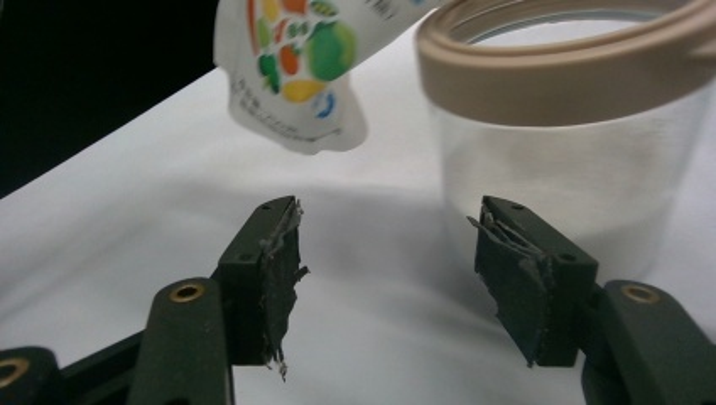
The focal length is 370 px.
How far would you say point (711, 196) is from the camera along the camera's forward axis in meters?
0.150

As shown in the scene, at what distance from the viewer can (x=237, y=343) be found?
74mm

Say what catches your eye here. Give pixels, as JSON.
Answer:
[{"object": "jar", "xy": [583, 144]}]

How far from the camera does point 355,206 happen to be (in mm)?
208

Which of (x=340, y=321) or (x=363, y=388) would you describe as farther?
(x=340, y=321)

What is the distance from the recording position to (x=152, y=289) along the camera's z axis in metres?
0.202

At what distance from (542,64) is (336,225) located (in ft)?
0.454

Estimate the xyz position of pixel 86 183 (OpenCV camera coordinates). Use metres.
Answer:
(-0.248, -0.017, 0.334)

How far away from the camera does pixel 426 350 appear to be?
0.136m

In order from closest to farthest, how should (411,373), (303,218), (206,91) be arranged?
(411,373)
(303,218)
(206,91)

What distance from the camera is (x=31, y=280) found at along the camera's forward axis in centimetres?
23.9

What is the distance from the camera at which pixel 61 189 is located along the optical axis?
0.339 metres

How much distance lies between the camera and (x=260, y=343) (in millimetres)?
73

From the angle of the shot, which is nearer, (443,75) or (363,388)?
(443,75)

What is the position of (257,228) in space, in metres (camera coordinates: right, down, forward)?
(-0.023, 0.006, 0.085)

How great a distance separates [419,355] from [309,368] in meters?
0.043

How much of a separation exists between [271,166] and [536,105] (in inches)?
8.26

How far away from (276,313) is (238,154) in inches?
9.47
